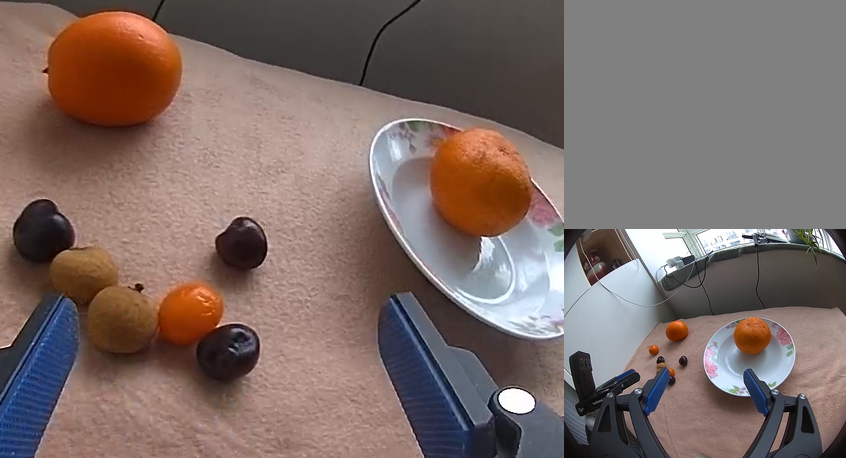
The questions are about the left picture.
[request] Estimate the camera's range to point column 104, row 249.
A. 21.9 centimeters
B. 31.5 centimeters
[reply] A.
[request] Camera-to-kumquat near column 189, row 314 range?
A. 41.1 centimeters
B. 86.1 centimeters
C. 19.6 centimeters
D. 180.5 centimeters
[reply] C.
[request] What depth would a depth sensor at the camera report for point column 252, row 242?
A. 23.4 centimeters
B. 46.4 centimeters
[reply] A.
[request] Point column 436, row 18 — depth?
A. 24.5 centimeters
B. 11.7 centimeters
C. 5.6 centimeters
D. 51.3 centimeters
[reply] D.
